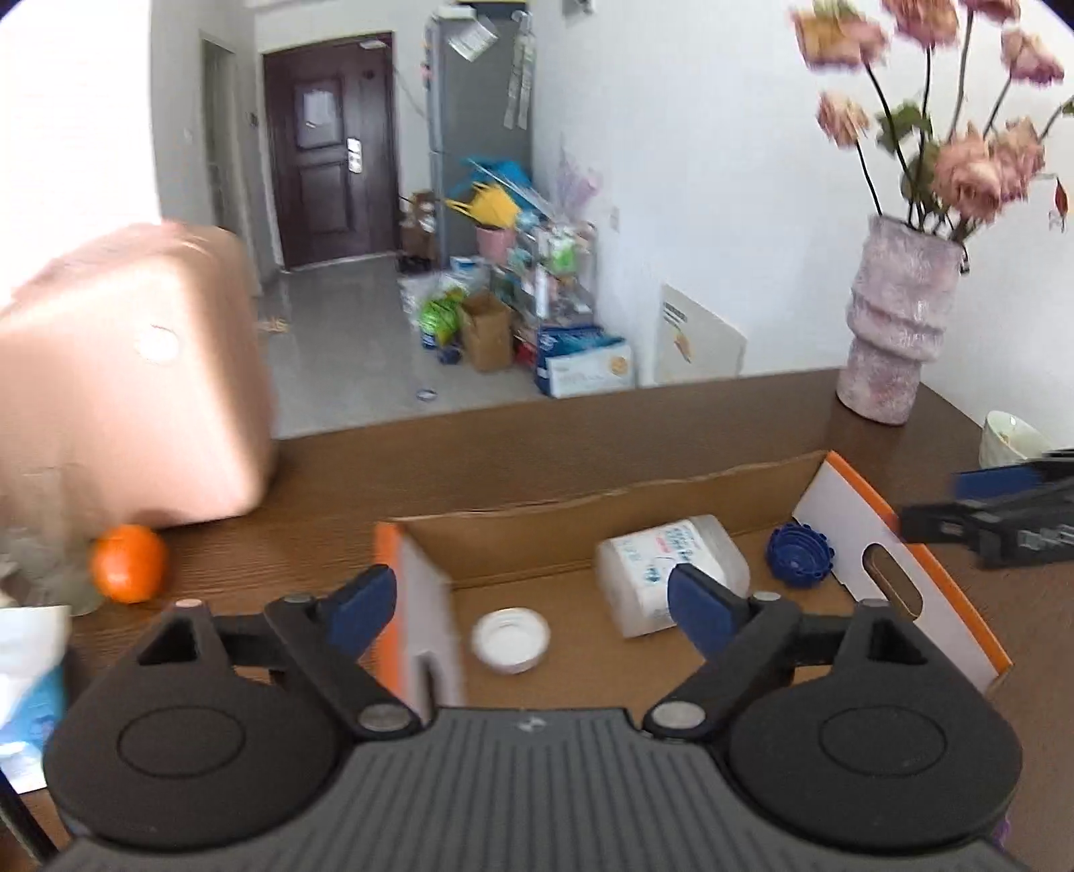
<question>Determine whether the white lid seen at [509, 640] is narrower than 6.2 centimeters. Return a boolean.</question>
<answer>true</answer>
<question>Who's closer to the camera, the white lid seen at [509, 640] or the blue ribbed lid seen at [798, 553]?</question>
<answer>the white lid</answer>
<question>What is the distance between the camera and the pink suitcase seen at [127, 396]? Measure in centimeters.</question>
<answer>27.1 centimeters</answer>
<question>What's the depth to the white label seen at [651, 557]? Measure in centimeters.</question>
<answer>29.1 centimeters</answer>
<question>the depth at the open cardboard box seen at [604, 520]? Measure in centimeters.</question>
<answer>31.5 centimeters</answer>
